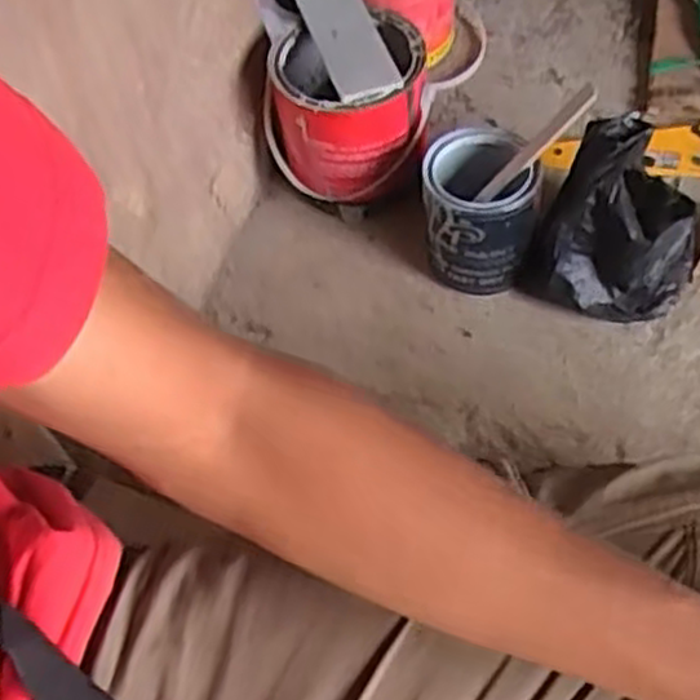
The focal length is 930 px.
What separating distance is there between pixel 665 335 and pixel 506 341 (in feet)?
0.483

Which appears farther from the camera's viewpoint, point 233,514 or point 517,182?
point 517,182

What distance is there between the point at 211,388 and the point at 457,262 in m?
0.535

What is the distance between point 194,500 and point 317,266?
577 millimetres

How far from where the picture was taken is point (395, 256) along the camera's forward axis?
0.967 m

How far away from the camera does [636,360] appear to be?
0.846 m

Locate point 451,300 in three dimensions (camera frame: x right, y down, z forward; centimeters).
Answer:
(10.0, -4.9, 91.4)

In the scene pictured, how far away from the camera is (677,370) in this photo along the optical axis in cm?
83.9

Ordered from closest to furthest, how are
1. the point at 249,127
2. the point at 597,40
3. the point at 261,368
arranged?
the point at 261,368 < the point at 249,127 < the point at 597,40

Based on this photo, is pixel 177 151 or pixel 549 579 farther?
pixel 177 151

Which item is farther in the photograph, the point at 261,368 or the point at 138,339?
the point at 261,368

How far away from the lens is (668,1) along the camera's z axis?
1083 mm

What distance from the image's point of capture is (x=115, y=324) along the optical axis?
334 mm

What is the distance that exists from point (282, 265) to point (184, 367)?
606 mm

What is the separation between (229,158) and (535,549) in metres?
0.656

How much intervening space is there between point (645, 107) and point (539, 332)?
32.1 cm

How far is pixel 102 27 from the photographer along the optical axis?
0.725 metres

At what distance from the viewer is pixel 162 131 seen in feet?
2.686

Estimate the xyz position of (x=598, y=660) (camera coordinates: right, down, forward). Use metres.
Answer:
(0.093, 0.116, 0.349)

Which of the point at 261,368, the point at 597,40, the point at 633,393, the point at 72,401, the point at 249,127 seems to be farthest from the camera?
the point at 597,40

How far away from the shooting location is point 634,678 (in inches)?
13.57

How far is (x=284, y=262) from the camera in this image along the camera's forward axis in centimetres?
95.8

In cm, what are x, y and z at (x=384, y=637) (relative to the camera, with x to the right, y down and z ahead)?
(1.6, 13.0, 42.9)
